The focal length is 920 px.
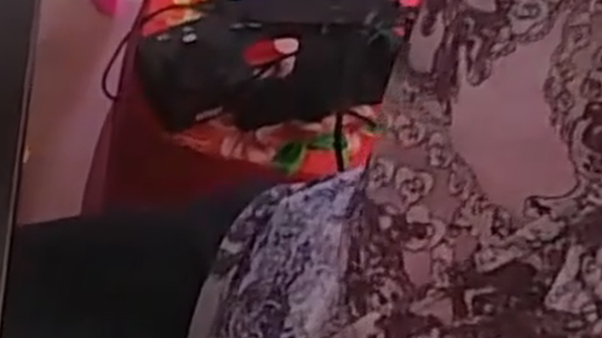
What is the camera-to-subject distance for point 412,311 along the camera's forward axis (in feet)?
1.035

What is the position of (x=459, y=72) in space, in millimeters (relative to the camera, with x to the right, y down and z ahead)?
(47, -29, 290)

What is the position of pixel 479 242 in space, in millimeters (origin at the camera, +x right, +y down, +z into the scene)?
(55, 23, 302)

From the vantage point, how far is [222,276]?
535 millimetres

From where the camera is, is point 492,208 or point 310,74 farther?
point 310,74

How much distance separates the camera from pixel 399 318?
320mm

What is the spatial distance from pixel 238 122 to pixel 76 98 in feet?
2.161

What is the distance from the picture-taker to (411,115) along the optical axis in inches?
12.62

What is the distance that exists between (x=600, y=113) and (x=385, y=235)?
91 mm

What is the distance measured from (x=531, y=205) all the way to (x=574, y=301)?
3.5 cm

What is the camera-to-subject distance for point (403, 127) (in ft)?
1.059

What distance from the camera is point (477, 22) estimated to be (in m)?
0.283

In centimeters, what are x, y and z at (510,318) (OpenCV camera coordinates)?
(6.2, 4.5, 29.2)

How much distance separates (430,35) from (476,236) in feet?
0.214

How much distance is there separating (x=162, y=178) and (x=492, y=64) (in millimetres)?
510

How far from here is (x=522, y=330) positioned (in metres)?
0.290

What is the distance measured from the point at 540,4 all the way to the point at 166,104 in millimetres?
520

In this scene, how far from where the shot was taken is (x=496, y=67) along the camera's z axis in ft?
0.931

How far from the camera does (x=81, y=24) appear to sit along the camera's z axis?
1329 mm

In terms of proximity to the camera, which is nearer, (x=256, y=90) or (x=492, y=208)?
(x=492, y=208)
